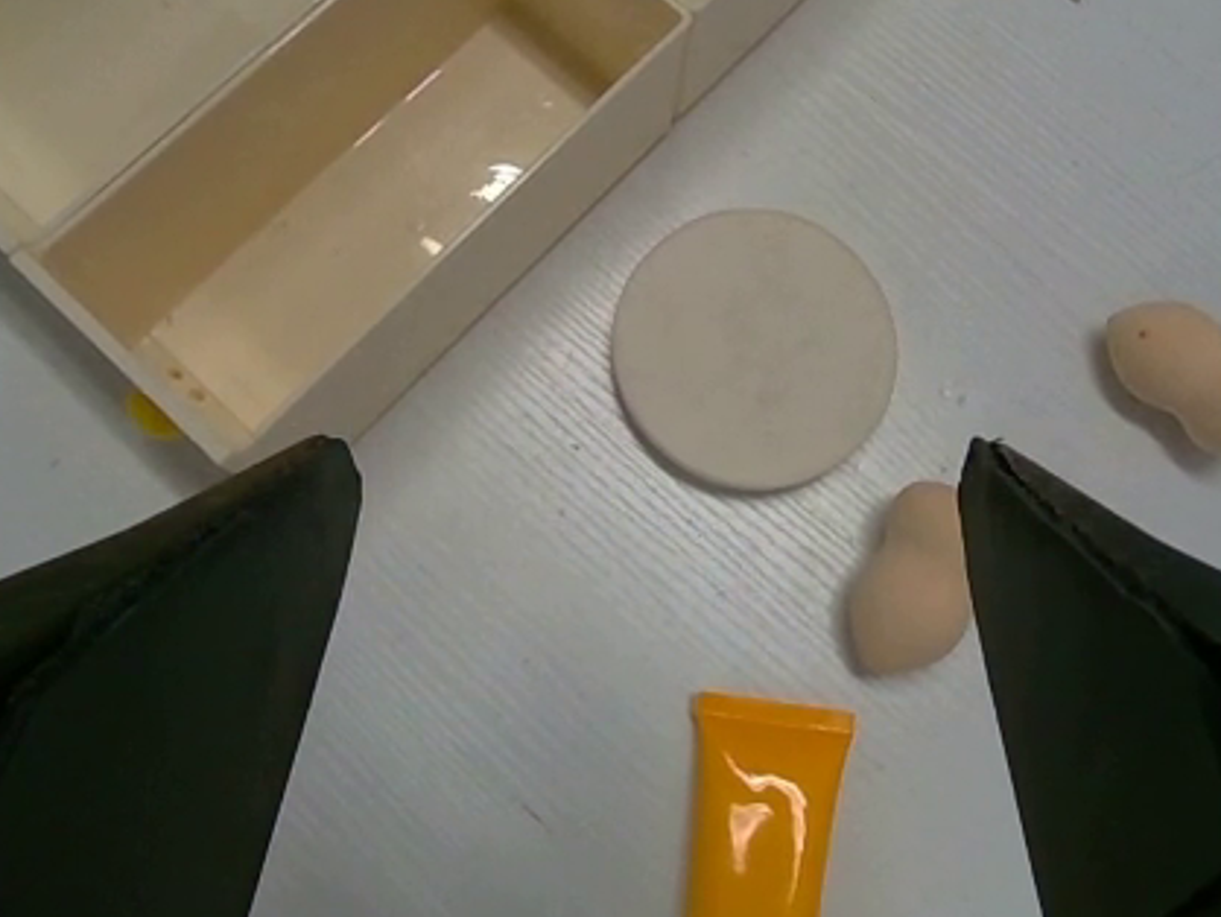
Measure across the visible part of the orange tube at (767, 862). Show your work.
Real size ≈ 3.8 cm
Opposite edges: (689, 857), (826, 866)
Size in pixels = √((826 − 689)² + (866 − 857)²) = 137 px
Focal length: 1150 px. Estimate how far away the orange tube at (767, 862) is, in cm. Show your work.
Distance from the camera = focal length × real size ÷ size in pixels = 1150 × 3.8 ÷ 137 = 31.9 cm
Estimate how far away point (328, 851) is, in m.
0.312
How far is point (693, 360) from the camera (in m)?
0.350
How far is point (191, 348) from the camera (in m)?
0.342
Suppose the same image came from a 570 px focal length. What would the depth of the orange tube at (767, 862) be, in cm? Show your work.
Distance from the camera = focal length × real size ÷ size in pixels = 570 × 3.8 ÷ 137 = 15.8 cm
